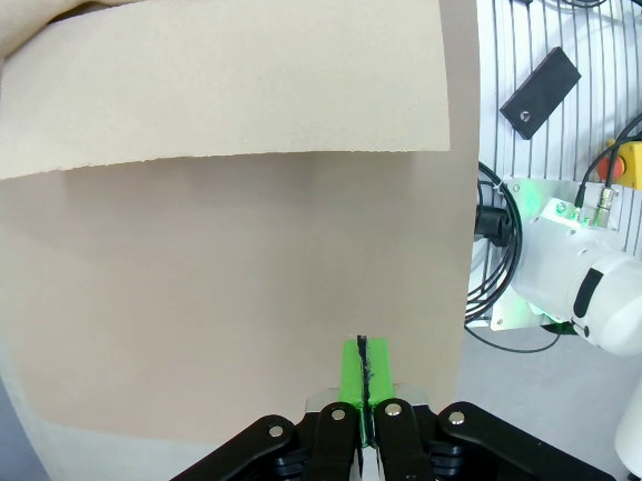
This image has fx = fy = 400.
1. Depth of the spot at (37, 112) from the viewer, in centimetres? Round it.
21 centimetres.
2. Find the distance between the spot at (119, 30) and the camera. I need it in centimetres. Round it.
20 centimetres.
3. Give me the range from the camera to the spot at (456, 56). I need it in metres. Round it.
0.37 metres.
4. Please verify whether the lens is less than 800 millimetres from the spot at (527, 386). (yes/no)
No.
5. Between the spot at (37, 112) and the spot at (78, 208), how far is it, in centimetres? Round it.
15 centimetres.
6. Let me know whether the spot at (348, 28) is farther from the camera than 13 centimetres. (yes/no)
Yes.
